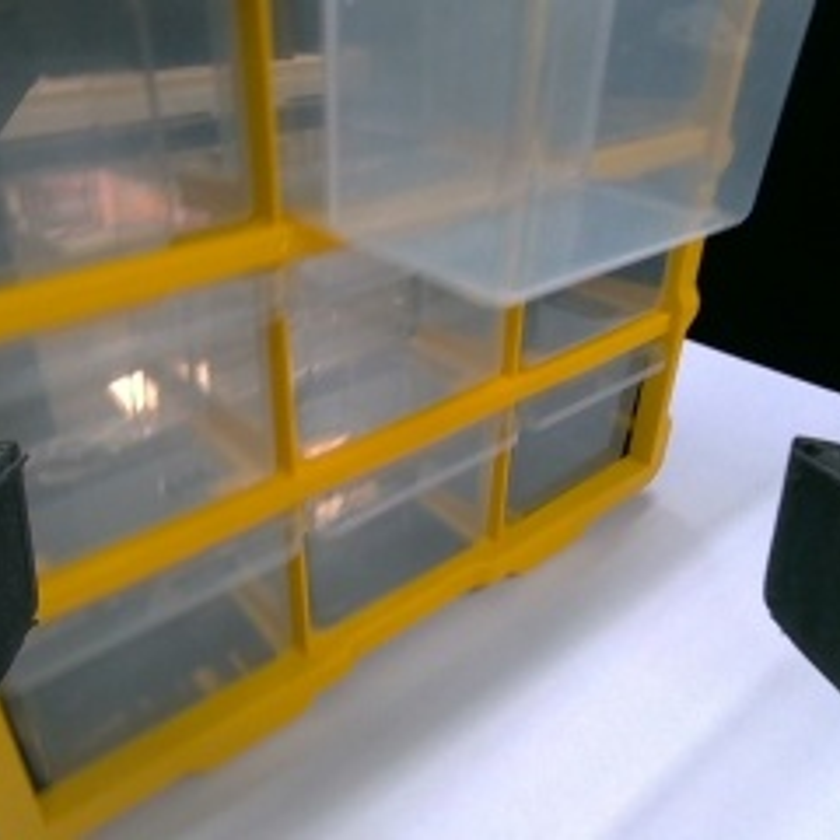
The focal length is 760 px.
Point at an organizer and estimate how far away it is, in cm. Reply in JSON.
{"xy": [551, 127], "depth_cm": 16.2}
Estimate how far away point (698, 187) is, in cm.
20.9
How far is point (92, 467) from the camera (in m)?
0.238
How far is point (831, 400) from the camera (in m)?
0.546
